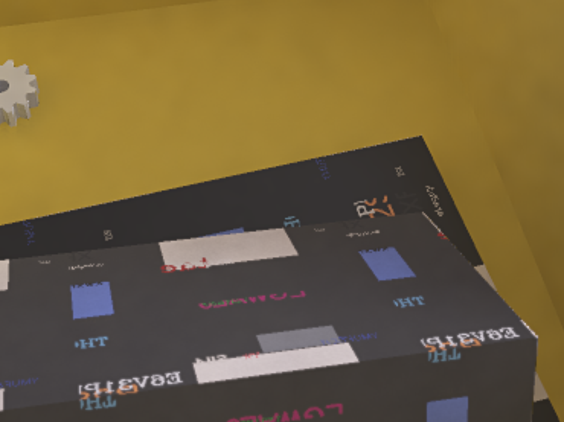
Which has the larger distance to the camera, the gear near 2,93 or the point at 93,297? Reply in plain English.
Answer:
The gear near 2,93 is farther.
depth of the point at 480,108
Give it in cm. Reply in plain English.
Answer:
I'd say 48.3 cm.
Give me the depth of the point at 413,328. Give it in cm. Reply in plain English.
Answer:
It's 31.9 cm away.
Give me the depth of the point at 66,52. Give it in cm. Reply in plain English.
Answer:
That's 50.4 cm.
